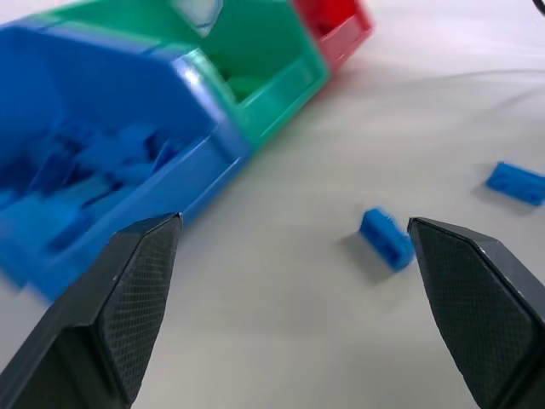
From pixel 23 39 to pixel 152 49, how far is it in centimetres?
9.3

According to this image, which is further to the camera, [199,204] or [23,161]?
[23,161]

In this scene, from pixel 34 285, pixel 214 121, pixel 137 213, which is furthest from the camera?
pixel 214 121

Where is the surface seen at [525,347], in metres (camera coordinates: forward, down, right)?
(0.059, 0.025, 0.045)

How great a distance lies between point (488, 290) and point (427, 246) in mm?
27

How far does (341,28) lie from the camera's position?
281 mm

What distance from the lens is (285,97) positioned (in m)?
0.224

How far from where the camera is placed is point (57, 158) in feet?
0.695

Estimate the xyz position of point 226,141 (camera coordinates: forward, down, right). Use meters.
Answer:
(0.180, -0.034, -0.025)

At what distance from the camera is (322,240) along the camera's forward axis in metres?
0.187

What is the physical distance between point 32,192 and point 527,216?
291 millimetres

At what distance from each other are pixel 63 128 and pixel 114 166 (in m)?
0.064

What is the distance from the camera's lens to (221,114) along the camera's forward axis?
18.1cm

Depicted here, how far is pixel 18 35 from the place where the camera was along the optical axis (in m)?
0.197

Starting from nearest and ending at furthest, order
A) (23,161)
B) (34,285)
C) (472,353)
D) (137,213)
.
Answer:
(472,353)
(34,285)
(137,213)
(23,161)

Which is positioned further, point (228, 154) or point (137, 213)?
point (228, 154)

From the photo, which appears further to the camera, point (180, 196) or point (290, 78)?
point (290, 78)

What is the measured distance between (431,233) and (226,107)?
13.1cm

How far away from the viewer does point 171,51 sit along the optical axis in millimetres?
173

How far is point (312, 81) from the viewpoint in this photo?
24.7 cm

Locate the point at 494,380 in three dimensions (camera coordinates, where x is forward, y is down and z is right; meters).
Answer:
(0.065, 0.035, 0.044)

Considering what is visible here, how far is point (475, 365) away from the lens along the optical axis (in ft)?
0.230
